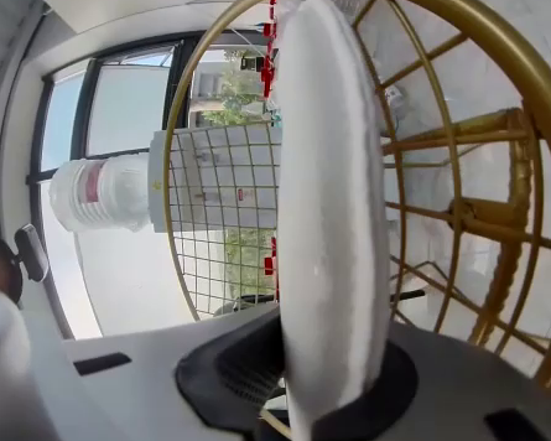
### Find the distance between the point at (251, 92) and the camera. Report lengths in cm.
114.1 cm.

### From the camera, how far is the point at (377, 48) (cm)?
55.2 cm.

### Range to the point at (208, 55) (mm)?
1069 mm.

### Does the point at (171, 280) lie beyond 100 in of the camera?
No.

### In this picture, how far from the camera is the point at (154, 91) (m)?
1.031 m.

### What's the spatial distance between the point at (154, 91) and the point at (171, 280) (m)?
1.291 m.

